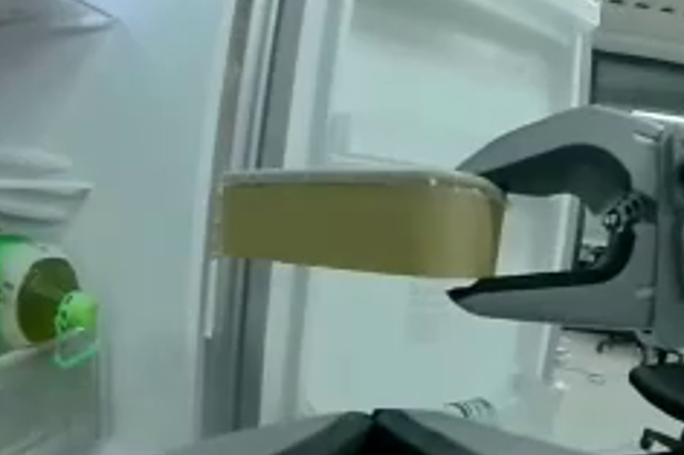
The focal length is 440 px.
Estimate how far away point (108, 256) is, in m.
0.452
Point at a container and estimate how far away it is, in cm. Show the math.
Pixel: (352, 221)
Endpoints: (355, 270), (363, 166)
Apparent size = √((363 − 355)² + (270 − 166)²) = 104 px
Physical size ≈ 4.6 cm
Distance = focal length × physical size / apparent size = 440 × 4.6 / 104 = 19.5 cm
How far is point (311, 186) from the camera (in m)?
0.203
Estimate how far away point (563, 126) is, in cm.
20.8
